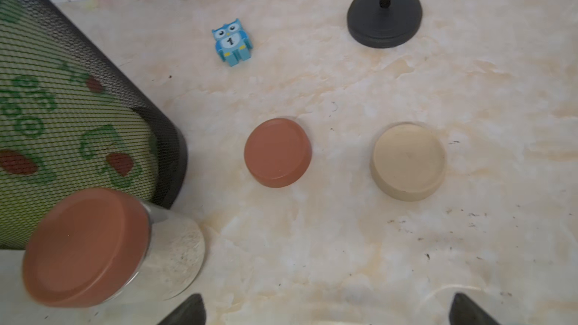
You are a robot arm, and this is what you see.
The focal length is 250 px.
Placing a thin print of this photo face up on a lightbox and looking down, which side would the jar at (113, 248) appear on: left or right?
Left.

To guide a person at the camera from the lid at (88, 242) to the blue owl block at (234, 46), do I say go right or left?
Right.

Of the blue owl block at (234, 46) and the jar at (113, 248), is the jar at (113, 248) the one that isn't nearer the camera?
No.

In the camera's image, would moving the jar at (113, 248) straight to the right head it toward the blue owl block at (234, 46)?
Yes.

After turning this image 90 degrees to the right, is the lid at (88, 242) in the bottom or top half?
Top.

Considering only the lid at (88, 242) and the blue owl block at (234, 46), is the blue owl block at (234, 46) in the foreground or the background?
The background.

